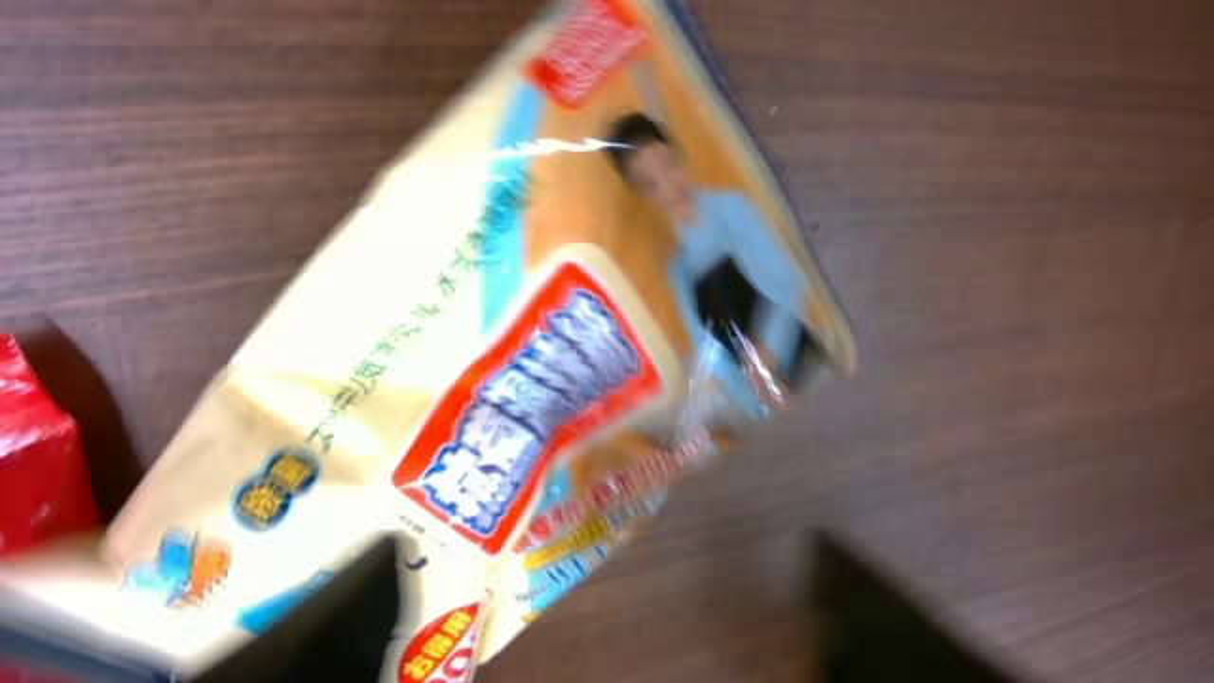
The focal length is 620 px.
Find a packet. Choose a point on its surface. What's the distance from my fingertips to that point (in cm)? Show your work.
Where the fingertips would meet: at (601, 560), depth: about 9.5 cm
Packet: at (558, 312), depth: about 15.6 cm
Ahead = object depth - fingertip depth = 15.6 - 9.5 = 6.1 cm
Right of the fingertips: about -1.2 cm
Down from the fingertips: about -4.1 cm
Distance = sqrt(ahead^2 + right^2 + down^2) = sqrt(6.1^2 + (-1.2)^2 + (-4.1)^2) = 7.4 cm
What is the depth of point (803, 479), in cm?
24.8
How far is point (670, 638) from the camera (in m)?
0.243
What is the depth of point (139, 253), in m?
0.154
